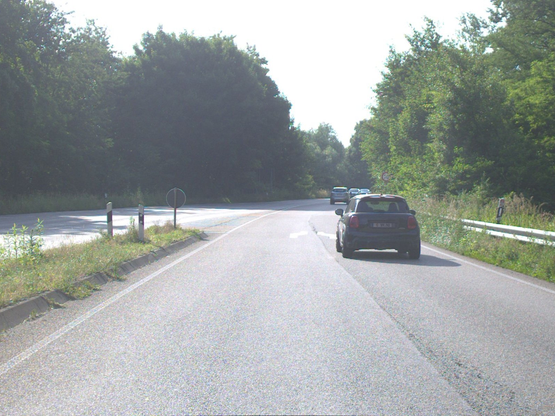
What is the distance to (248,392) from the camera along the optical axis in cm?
914

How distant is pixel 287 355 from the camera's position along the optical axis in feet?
36.7

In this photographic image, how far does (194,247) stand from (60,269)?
1234 cm

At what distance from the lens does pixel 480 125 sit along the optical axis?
52.2 m

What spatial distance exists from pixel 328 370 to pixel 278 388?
3.77ft

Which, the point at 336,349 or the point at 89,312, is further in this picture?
the point at 89,312

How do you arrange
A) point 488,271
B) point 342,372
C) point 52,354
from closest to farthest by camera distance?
point 342,372
point 52,354
point 488,271

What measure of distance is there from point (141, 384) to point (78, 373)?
729 mm

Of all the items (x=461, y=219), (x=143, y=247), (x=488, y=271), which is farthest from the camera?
(x=461, y=219)

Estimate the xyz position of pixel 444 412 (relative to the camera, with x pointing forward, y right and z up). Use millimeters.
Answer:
(8364, 1178, -1426)

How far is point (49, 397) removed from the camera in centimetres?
876

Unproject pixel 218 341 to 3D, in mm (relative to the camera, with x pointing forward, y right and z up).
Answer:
(12187, -610, -1361)

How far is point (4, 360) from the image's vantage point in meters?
10.5

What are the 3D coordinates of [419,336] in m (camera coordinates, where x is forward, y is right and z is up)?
(12.87, 1.53, -1.38)

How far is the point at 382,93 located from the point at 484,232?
1827 inches

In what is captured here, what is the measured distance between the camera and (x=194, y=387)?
9.41 metres

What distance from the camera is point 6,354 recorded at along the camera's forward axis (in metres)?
10.9

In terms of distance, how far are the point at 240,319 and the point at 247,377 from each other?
14.5 feet

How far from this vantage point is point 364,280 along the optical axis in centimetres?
2036

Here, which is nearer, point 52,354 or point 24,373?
point 24,373

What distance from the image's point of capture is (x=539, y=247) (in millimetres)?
22765

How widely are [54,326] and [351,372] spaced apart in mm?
4392

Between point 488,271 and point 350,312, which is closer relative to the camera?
point 350,312
